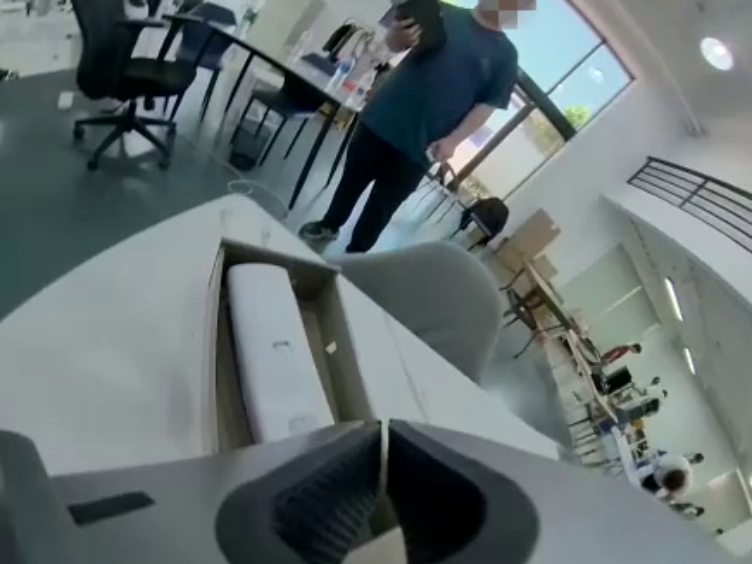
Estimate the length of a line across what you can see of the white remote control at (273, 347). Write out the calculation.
Physical span ≈ 4.1 cm
Opposite edges: (237, 358), (305, 339)
Span in pixels = √((305 − 237)² + (358 − 339)²) = 71 px
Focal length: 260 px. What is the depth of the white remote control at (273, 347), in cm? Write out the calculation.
Depth = focal length × physical span ÷ span in pixels = 260 × 4.1 ÷ 71 = 15.0 cm
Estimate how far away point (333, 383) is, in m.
0.20
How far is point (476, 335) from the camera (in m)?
0.55
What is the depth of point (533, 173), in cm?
393.8
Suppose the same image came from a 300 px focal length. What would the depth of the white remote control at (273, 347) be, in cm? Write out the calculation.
Depth = focal length × physical span ÷ span in pixels = 300 × 4.1 ÷ 71 = 17.3 cm
